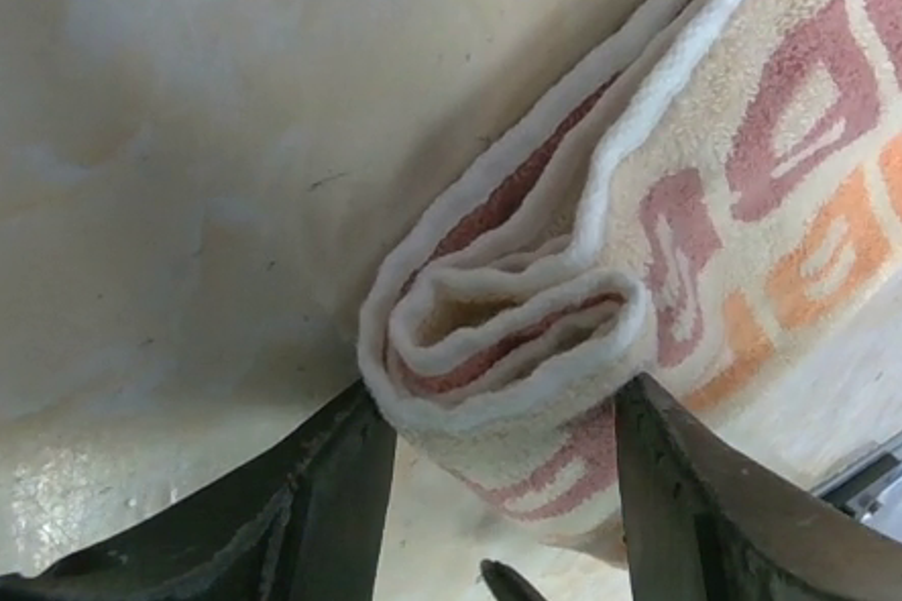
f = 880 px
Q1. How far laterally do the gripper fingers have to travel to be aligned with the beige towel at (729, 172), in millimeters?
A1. right by 42 mm

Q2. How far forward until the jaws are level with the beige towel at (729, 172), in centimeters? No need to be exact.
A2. about 3 cm

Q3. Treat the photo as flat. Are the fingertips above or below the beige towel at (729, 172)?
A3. below

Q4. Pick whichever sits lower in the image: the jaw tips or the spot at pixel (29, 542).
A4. the spot at pixel (29, 542)

